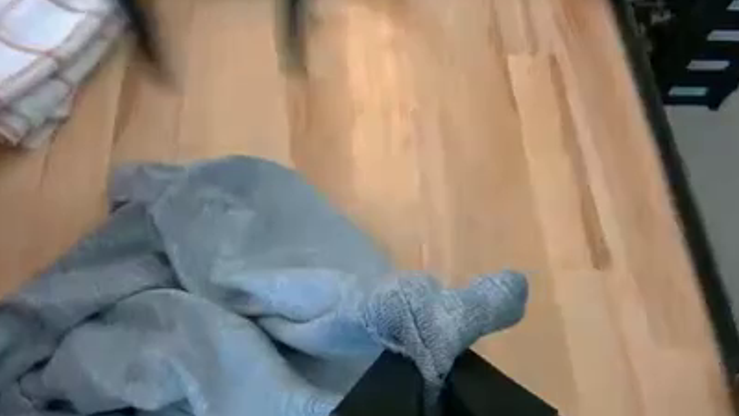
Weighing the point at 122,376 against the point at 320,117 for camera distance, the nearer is the point at 122,376.
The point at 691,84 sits seventy-two centimetres from the camera.
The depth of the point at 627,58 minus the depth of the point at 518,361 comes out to fifteen centimetres.
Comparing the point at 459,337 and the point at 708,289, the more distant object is the point at 708,289.
